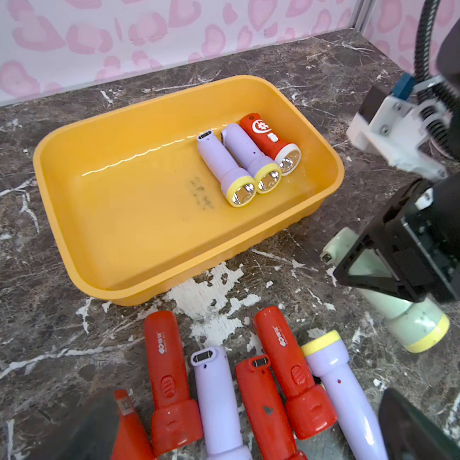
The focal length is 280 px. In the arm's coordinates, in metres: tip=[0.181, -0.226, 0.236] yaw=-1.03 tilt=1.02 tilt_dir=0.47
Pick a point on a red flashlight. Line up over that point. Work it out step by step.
Red flashlight: at (310, 406)
Where the gripper would land: (223, 416)
Error right in the image ~ 0.081 m
Error up in the image ~ 0.007 m
Image right, in the arm's axes = (cos(yaw), sin(yaw)) = (cos(-1.03), sin(-1.03)) = (0.515, -0.857)
Image up, in the arm's axes = (-sin(yaw), cos(yaw)) = (0.857, 0.515)
Move = error right * image right + error up * image up = 0.081 * (0.515, -0.857) + 0.007 * (0.857, 0.515) = (0.048, -0.066) m
Goal = tip + move = (0.181, -0.226) + (0.048, -0.066) = (0.229, -0.292) m
Distance to move = sqrt(0.048**2 + (-0.066)**2) = 0.082 m
Lined up before the move (within 0.02 m)? 0.082 >= 0.02, so no
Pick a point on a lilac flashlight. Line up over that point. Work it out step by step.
Lilac flashlight: at (237, 185)
Where the gripper would land: (223, 416)
Error right in the image ~ 0.008 m
Error up in the image ~ 0.248 m
Image right, in the arm's axes = (cos(yaw), sin(yaw)) = (cos(-1.03), sin(-1.03)) = (0.515, -0.857)
Image up, in the arm's axes = (-sin(yaw), cos(yaw)) = (0.857, 0.515)
Move = error right * image right + error up * image up = 0.008 * (0.515, -0.857) + 0.248 * (0.857, 0.515) = (0.217, 0.121) m
Goal = tip + move = (0.181, -0.226) + (0.217, 0.121) = (0.398, -0.105) m
Distance to move = sqrt(0.217**2 + 0.121**2) = 0.248 m
Lined up before the move (within 0.02 m)? 0.248 >= 0.02, so no
